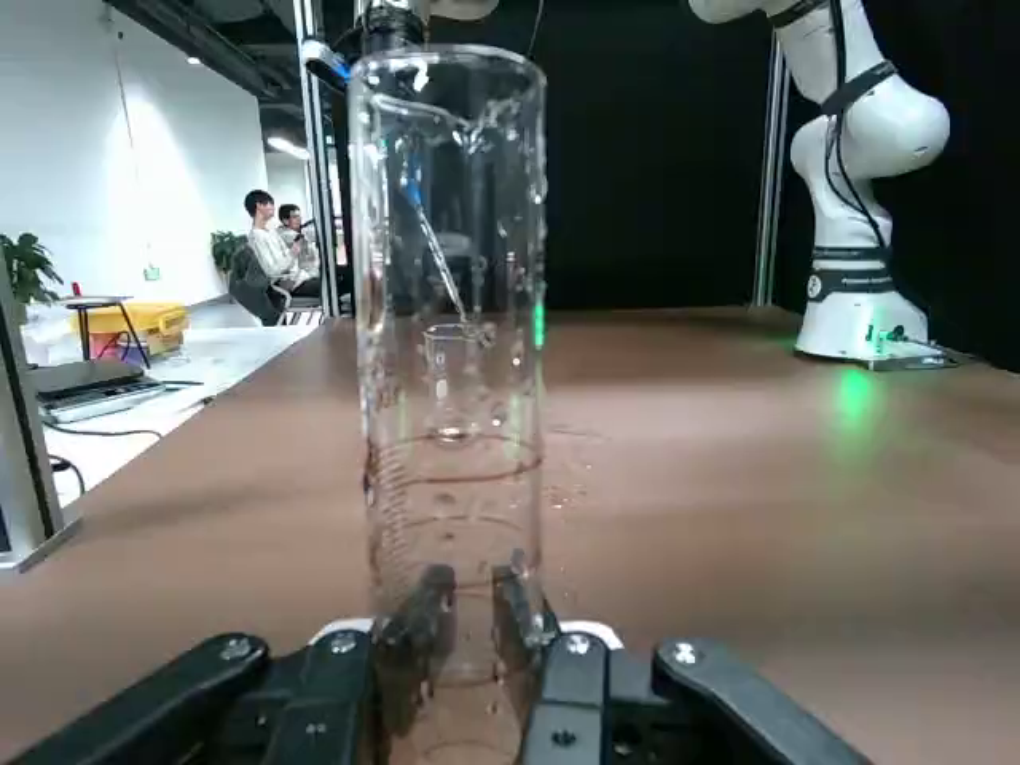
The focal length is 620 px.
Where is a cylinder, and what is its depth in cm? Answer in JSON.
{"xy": [448, 120], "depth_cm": 10.2}
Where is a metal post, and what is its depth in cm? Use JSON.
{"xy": [773, 155], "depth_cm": 159.5}
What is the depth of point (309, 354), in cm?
116.8
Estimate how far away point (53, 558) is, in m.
0.459
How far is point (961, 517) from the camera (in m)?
0.486
